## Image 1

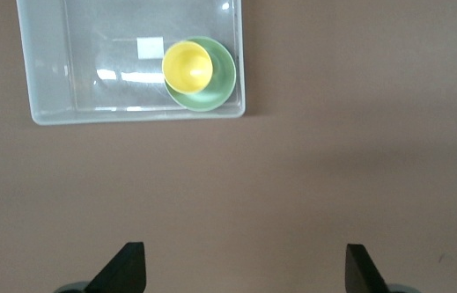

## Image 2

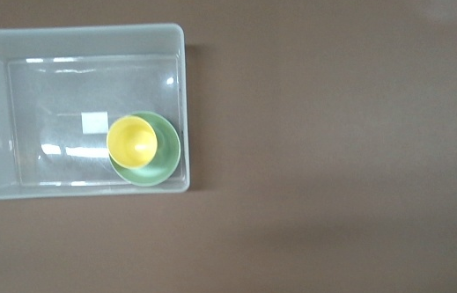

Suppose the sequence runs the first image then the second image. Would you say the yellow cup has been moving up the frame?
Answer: no
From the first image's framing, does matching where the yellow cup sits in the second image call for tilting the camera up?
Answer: yes
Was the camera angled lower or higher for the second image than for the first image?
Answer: higher
